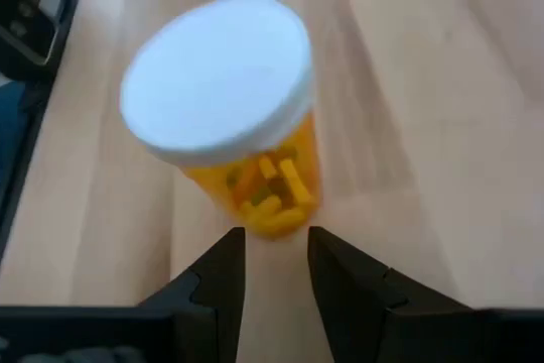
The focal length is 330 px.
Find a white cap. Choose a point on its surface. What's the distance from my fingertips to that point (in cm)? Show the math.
Where the fingertips would meet: at (276, 238), depth ~ 10.9 cm
White cap: at (217, 100), depth ~ 6.8 cm
Forward = object depth - fingertip depth = 6.8 - 10.9 = -4.1 cm
Right of the fingertips ~ -1.6 cm
Down from the fingertips ~ -3.6 cm
Distance = sqrt(forward**2 + right**2 + down**2) = sqrt((-4.1)**2 + (-1.6)**2 + (-3.6)**2) = 5.7 cm
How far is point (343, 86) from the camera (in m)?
0.138
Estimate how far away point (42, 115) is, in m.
0.196
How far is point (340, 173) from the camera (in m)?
0.120
